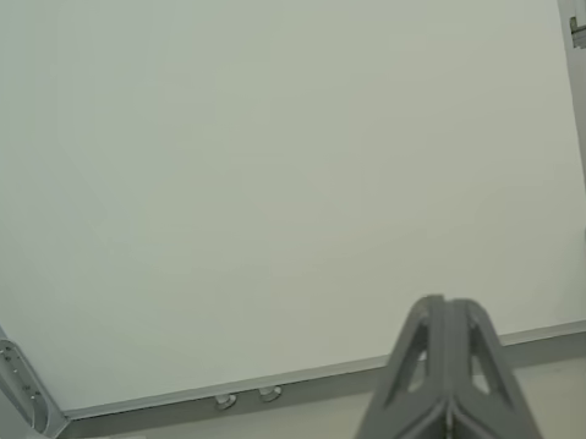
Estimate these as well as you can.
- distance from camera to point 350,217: 0.855 metres
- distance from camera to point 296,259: 0.901 metres
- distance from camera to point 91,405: 1.116 metres
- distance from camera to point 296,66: 0.797 metres
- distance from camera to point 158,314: 1.003 metres
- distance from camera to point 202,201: 0.905 metres
